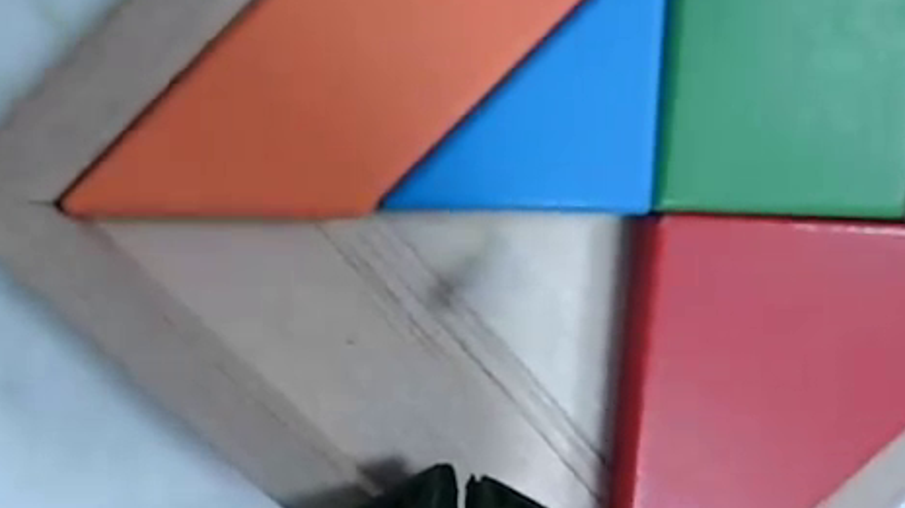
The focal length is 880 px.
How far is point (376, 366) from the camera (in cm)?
12.6
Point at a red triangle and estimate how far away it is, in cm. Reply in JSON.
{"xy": [789, 345], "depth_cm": 12.7}
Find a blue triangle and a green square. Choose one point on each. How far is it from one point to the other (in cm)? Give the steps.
Blue triangle: pixel (561, 137), depth: about 11.2 cm
Green square: pixel (802, 24), depth: about 11.3 cm
Gap across the image: about 3.4 cm
Depth gap = 11.3 - 11.2 = 0.1 cm
Straight-line distance = sqrt(gap across the image^2 + depth gap^2) = sqrt(3.4^2 + 0.1^2) = 3.4 cm
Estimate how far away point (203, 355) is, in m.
0.12
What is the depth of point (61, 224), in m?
0.11
